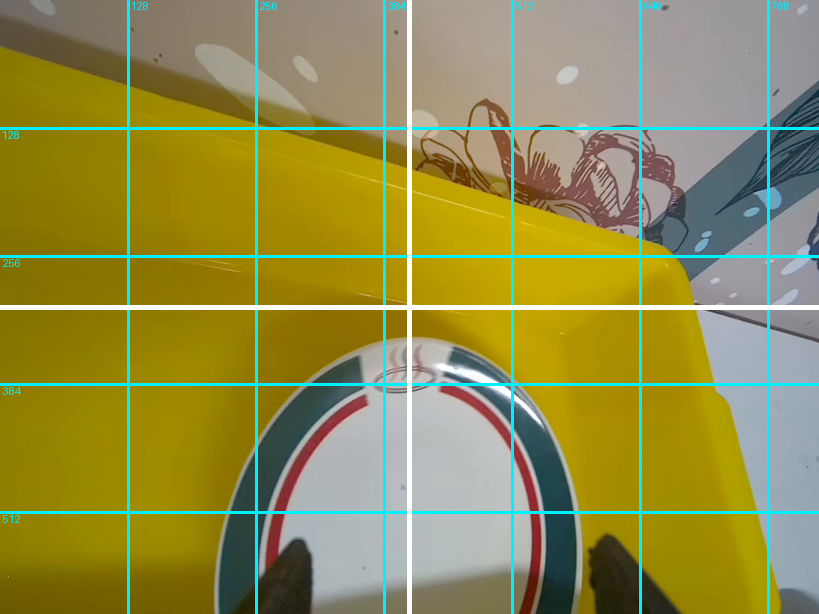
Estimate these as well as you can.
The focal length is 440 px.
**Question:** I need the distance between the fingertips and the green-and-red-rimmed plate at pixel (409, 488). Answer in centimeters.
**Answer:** 12.7cm, roughly.

